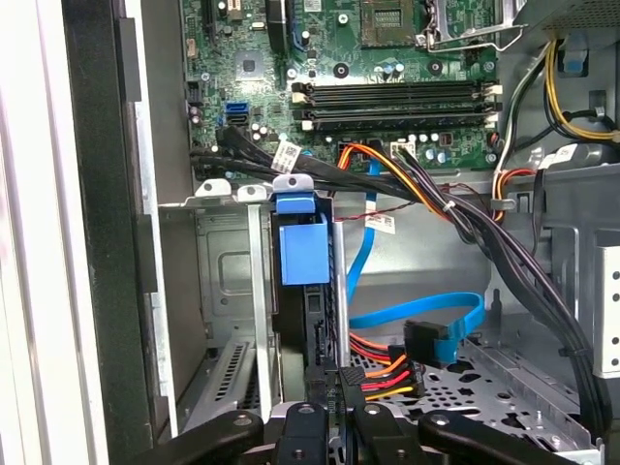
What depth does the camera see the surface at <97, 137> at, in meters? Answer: ~0.145 meters.
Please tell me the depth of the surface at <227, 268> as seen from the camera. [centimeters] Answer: ~31.9 centimeters.
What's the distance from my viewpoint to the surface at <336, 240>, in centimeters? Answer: ~17.9 centimeters.
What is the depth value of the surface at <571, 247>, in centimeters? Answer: ~23.3 centimeters.
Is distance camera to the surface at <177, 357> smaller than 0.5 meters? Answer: Yes.
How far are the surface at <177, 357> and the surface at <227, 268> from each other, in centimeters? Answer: ~9.8 centimeters.
